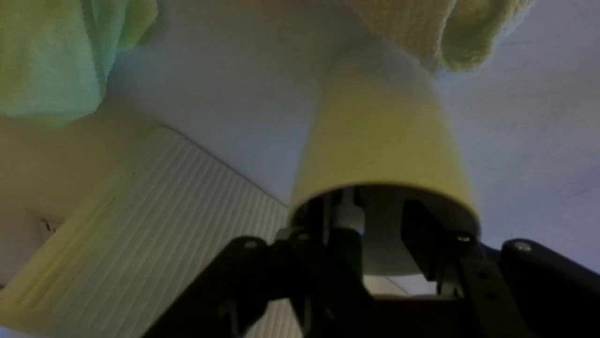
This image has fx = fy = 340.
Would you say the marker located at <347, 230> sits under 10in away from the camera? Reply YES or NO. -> YES
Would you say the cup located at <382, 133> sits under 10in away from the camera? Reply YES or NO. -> YES
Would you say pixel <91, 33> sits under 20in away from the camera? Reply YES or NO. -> YES
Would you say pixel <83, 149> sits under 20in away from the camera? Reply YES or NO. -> YES
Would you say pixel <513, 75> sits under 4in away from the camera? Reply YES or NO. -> NO
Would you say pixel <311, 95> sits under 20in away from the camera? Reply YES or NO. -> YES
